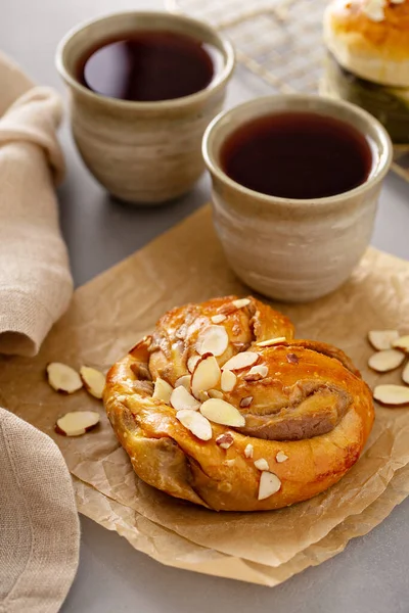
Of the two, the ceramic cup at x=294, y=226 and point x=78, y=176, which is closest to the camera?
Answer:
the ceramic cup at x=294, y=226
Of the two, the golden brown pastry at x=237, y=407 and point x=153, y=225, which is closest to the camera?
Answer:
the golden brown pastry at x=237, y=407
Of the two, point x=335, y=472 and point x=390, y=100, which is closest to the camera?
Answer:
point x=335, y=472
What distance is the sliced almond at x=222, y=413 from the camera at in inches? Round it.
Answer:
22 inches
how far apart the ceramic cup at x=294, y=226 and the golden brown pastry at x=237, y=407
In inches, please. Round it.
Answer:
4 inches
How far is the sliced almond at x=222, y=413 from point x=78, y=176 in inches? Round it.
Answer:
9 inches
